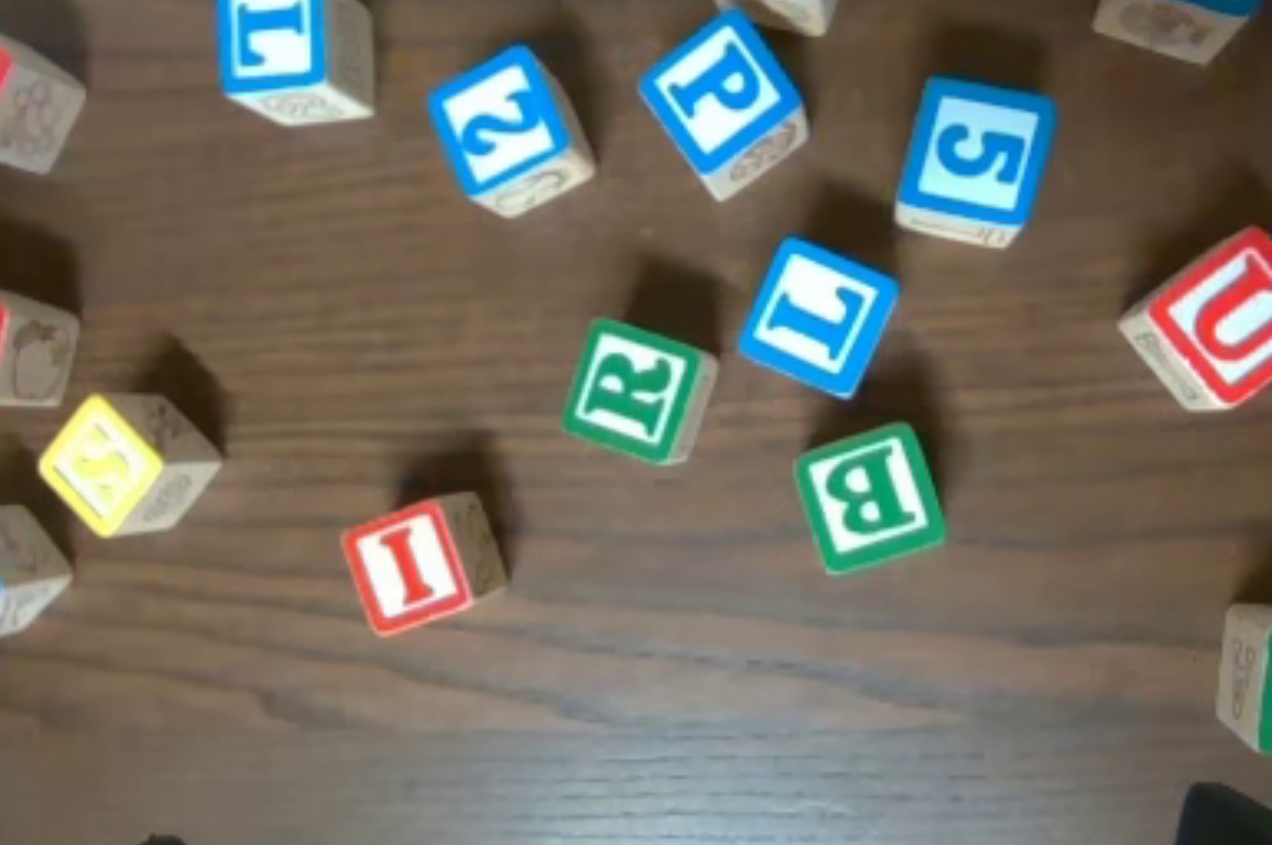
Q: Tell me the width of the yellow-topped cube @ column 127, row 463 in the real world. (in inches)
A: 1.6
